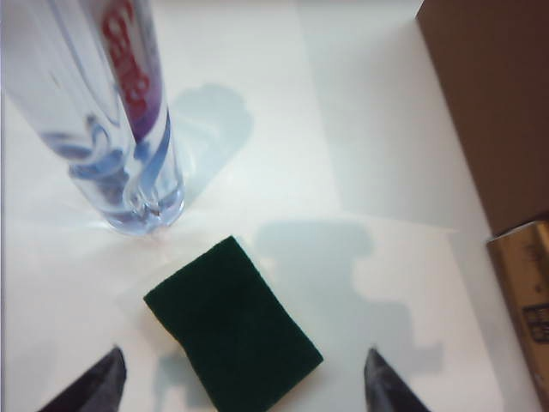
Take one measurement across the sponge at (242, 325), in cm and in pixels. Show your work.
Physical size ≈ 6.5 cm
Opposite edges: (191, 364), (277, 300)
Size in pixels = √((277 − 191)² + (364 − 300)²) = 107 px
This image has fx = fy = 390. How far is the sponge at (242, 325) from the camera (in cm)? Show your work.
Depth = focal length × physical size / size in pixels = 390 × 6.5 / 107 = 23.7 cm
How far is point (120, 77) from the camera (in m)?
0.139
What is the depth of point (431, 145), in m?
0.349
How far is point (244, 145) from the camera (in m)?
0.321
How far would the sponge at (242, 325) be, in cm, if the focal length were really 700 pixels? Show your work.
Depth = focal length × physical size / size in pixels = 700 × 6.5 / 107 = 42.5 cm
